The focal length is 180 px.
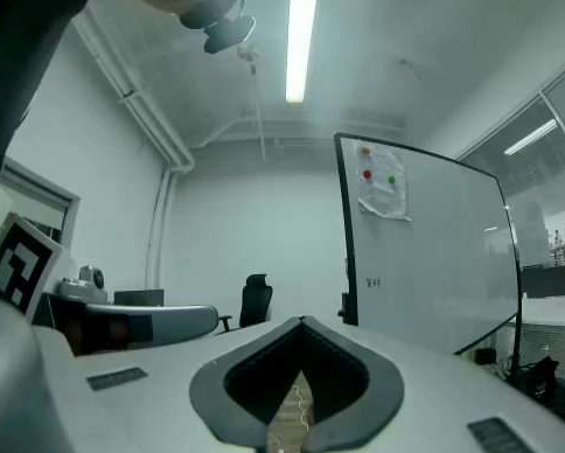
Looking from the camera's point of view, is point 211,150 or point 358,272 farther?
point 211,150

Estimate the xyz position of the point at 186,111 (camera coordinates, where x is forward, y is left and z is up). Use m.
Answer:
(2.364, 1.530, 1.787)

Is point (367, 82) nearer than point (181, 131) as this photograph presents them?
Yes

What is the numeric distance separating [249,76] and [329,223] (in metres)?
2.272

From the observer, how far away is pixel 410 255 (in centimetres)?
49.6

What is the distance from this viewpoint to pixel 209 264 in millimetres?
2413

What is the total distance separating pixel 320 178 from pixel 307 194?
14.05 inches

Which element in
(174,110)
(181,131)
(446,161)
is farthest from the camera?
(181,131)

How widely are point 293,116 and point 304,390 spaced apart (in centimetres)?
352.6

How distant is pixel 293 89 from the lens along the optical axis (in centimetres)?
151.2

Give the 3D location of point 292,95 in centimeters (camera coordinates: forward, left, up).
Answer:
(157.8, -7.2, 134.0)

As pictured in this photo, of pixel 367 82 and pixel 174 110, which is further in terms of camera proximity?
pixel 174 110

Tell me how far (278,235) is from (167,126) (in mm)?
2053

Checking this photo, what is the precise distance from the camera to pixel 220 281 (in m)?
2.354

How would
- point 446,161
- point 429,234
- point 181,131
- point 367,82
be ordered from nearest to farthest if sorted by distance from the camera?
point 429,234 → point 446,161 → point 367,82 → point 181,131

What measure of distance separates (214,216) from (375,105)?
116.54 inches

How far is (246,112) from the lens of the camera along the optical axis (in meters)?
2.518

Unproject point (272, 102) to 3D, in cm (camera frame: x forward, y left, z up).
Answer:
(234.3, 18.2, 184.1)

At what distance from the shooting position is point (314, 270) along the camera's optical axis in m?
2.349

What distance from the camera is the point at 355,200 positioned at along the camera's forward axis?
0.533m

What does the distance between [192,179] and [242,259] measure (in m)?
1.577

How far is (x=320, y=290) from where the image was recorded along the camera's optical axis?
227.1 centimetres

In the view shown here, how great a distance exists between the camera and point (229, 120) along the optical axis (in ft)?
8.220
